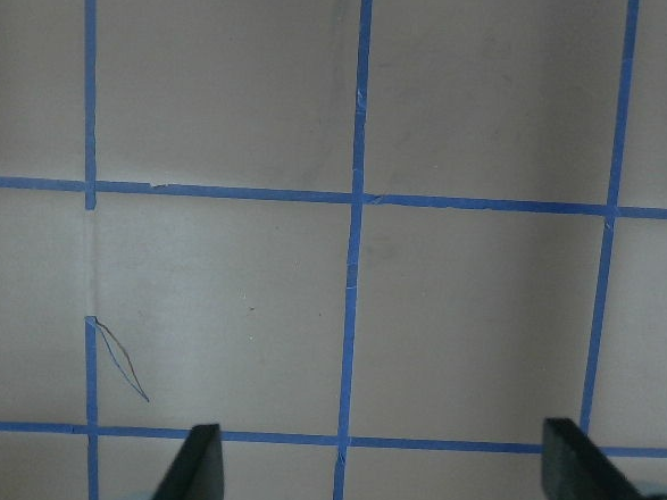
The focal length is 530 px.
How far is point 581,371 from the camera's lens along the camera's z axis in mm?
515

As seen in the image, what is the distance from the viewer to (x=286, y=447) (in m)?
0.527

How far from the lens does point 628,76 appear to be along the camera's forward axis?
47.2 cm

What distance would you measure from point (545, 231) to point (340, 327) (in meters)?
0.214

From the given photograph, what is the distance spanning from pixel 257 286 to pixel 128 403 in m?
0.173

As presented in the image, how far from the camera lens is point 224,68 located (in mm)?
472

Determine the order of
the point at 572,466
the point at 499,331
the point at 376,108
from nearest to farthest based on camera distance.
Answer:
1. the point at 572,466
2. the point at 376,108
3. the point at 499,331

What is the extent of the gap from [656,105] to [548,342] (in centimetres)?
24.1

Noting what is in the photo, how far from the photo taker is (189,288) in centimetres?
50.3

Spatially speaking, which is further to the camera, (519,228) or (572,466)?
(519,228)

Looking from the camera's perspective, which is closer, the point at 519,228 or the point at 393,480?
the point at 519,228

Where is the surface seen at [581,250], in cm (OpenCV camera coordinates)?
(23.4, 0.1, 49.7)

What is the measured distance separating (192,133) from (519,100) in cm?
29.9

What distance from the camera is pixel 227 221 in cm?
49.3

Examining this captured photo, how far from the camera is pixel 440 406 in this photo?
52.0cm

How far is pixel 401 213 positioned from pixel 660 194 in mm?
243

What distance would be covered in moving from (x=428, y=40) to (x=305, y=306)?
26.8 centimetres

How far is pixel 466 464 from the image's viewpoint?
529 millimetres

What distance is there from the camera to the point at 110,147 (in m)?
0.482

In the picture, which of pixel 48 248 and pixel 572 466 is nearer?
pixel 572 466

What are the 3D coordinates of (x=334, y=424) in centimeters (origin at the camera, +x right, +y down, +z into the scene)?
(0.1, 17.2, 52.3)

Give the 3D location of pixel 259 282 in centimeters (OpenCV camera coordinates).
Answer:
(-7.0, 3.1, 50.2)

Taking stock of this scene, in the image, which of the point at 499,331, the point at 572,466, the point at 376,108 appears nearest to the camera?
the point at 572,466
